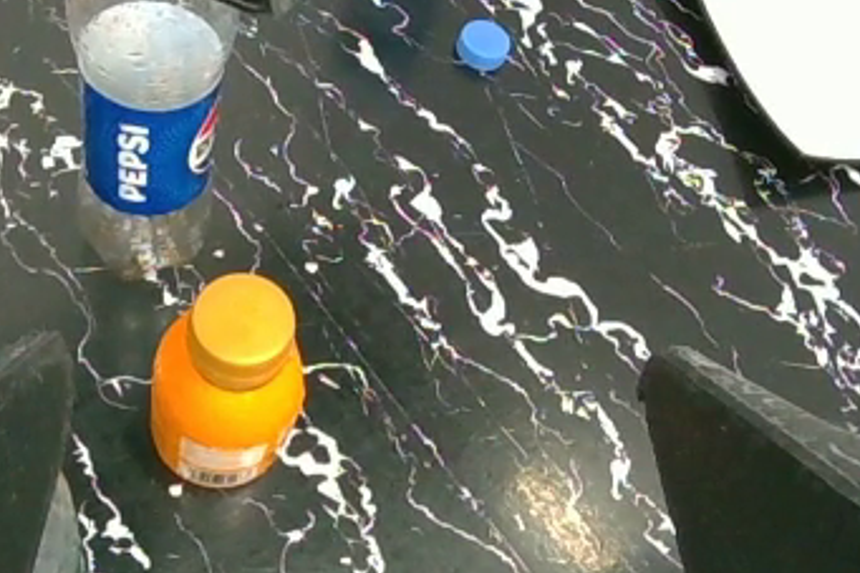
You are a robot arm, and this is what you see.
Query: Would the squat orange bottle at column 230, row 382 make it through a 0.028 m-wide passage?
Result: no
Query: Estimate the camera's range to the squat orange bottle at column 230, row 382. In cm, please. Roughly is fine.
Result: about 37 cm
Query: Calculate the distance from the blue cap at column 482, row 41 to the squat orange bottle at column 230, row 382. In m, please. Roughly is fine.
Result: about 0.33 m
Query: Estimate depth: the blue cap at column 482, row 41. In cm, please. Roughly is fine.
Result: about 62 cm
